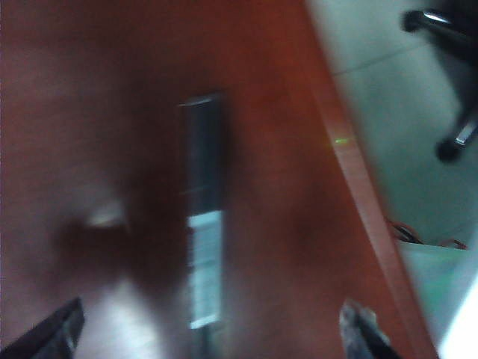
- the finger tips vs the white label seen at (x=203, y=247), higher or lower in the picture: lower
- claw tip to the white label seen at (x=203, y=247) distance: 3.2 inches
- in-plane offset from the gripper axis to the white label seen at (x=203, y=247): 0.5 inches to the left; 1.4 inches down
